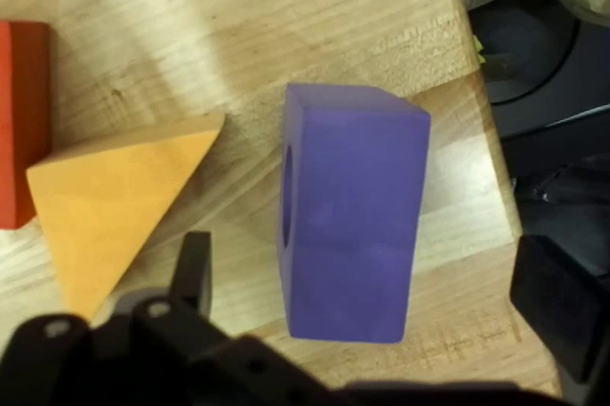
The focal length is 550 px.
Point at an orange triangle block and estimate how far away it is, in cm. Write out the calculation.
Pixel: (109, 183)
Edge pixels: (57, 151), (159, 221)
Size in the image = √((159 - 57)² + (221 - 151)²) = 124 px
True size ≈ 4.7 cm
Distance = focal length × true size / size in the image = 550 × 4.7 / 124 = 20.8 cm
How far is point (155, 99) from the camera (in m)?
0.237
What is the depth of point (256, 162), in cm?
24.6
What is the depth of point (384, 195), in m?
0.169
